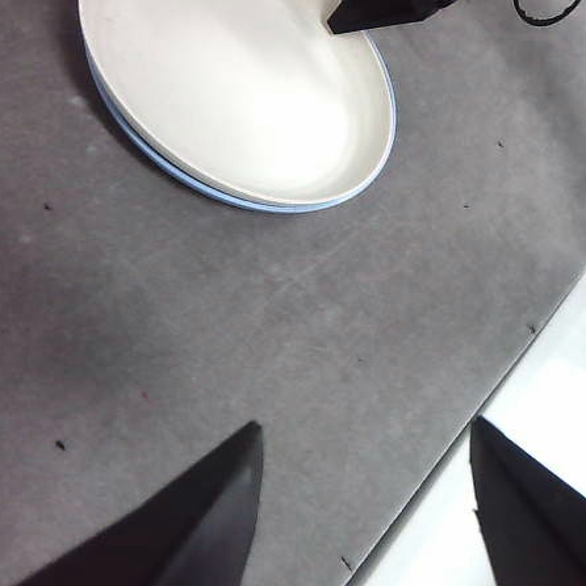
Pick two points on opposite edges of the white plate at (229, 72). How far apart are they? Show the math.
Actual size ≈ 19.1 cm
Edges: (105, 91), (392, 91)
Apparent size = 392 - 105 = 287 px
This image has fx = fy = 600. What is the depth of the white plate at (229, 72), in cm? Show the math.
Depth = focal length · actual size / apparent size = 600 · 19.1 / 287 = 39.9 cm
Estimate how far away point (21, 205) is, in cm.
30.4
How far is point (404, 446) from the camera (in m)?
0.367
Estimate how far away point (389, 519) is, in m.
0.347
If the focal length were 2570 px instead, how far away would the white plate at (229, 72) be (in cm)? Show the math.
Depth = focal length · actual size / apparent size = 2570 · 19.1 / 287 = 171.0 cm
